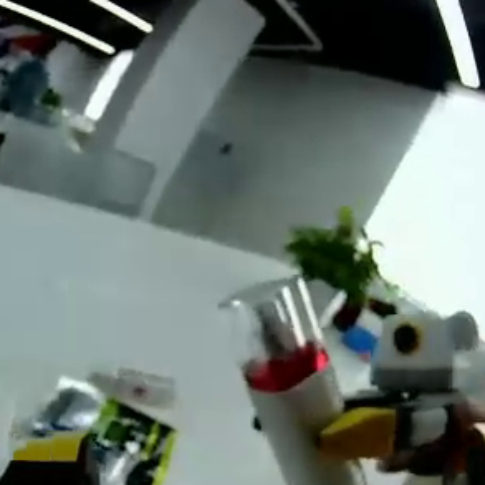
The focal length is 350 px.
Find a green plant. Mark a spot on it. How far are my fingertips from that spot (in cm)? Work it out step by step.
Where the fingertips would meet: pixel (264, 420), depth ~ 12.4 cm
Green plant: pixel (335, 257), depth ~ 114.3 cm
Ahead = object depth - fingertip depth = 114.3 - 12.4 = 101.9 cm
Right of the fingertips ~ 21.1 cm
Down from the fingertips ~ -14.1 cm
Total distance = sqrt(ahead**2 + right**2 + down**2) = sqrt(101.9**2 + 21.1**2 + (-14.1)**2) = 105.0 cm
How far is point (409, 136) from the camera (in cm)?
240.9
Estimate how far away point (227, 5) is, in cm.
214.9
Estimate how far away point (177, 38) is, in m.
2.11
